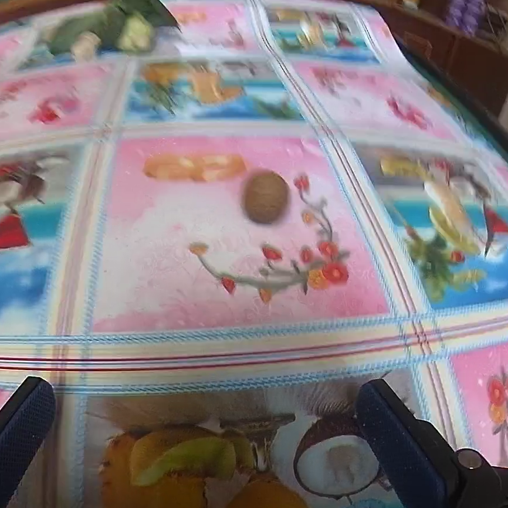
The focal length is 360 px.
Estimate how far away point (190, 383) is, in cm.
12.1
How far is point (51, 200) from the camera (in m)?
0.175
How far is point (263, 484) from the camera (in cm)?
10.0
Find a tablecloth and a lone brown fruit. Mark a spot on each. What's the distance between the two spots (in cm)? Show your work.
Tablecloth: at (241, 290), depth ≈ 14.4 cm
Lone brown fruit: at (266, 196), depth ≈ 17.7 cm
Offset across the image ≈ 4.9 cm
Depth offset = 17.7 - 14.4 = 3.3 cm
Distance = √(offset across the image² + depth offset²) = √(4.9² + 3.3²) = 5.9 cm
